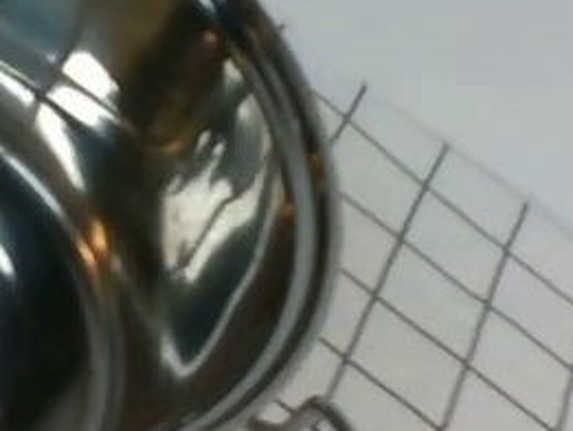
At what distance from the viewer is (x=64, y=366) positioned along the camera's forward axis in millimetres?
451

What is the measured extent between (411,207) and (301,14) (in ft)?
0.35

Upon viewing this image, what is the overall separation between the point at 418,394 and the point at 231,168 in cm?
16.6

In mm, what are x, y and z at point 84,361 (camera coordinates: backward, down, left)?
(-454, 50, 69)

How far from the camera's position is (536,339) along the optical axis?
23.97 inches

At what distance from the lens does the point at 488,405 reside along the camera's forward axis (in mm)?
568

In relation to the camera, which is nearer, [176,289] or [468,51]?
[176,289]

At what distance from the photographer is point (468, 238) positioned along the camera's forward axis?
2.043 ft

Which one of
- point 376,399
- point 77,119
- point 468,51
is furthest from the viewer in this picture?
point 468,51

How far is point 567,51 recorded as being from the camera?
23.72 inches

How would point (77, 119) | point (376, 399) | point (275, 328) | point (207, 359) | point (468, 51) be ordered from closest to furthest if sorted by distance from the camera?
point (275, 328)
point (207, 359)
point (77, 119)
point (376, 399)
point (468, 51)

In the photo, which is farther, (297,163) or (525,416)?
(525,416)

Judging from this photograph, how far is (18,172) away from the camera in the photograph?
1.545 feet

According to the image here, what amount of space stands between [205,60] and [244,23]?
0.76 inches

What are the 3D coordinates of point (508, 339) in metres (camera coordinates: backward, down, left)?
(-0.599, 0.055, -0.097)

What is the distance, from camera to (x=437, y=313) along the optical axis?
58.4 cm

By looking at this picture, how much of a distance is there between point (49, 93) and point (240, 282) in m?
0.11

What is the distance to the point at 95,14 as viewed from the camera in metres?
0.44

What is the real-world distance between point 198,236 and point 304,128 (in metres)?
0.06

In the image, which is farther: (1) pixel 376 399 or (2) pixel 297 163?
(1) pixel 376 399

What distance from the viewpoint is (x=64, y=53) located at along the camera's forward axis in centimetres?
45.4

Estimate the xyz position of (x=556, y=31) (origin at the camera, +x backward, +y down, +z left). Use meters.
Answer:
(-0.598, -0.080, -0.117)

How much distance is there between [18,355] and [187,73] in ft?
0.37
